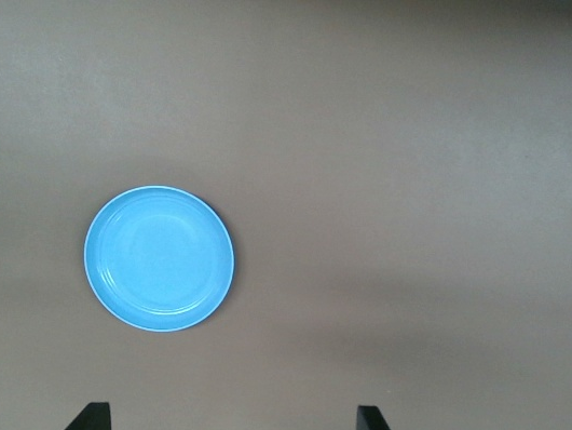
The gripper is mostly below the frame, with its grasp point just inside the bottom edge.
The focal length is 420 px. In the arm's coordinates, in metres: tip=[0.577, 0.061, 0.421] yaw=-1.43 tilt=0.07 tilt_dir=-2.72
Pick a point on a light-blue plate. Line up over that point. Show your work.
Light-blue plate: pixel (160, 259)
Spot straight below the gripper: (247, 248)
Error right in the image ≈ -0.119 m
Error up in the image ≈ -0.013 m
Image right, in the arm's axes = (cos(yaw), sin(yaw)) = (cos(-1.43), sin(-1.43)) = (0.140, -0.990)
Image up, in the arm's axes = (-sin(yaw), cos(yaw)) = (0.990, 0.140)
Move = error right × image right + error up × image up = -0.119 × (0.140, -0.990) + (-0.013) × (0.990, 0.140) = (-0.030, 0.116) m
Target = tip + move = (0.577, 0.061) + (-0.030, 0.116) = (0.547, 0.177) m
Distance to move = √((-0.030)² + 0.116²) = 0.120 m
Lined up already (within 0.02 m)? 0.120 ≥ 0.02, so no
